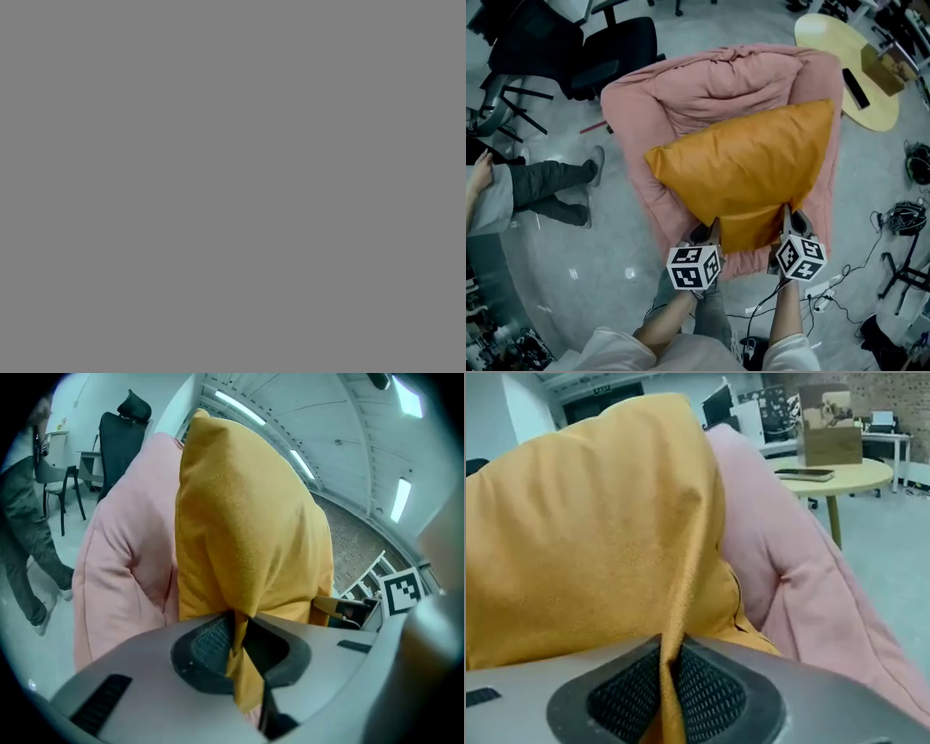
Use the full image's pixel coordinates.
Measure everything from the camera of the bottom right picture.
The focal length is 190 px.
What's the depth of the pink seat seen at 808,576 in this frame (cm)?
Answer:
I'd estimate 23.9cm.
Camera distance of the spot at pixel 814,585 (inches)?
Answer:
9.1in or so.
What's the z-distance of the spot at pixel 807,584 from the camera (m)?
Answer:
Approximately 0.238m.
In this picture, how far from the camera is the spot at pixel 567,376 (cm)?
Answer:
Roughly 191.5cm.
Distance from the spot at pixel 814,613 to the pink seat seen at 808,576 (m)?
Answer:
Roughly 0.047m.
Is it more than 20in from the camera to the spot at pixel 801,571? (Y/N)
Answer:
N
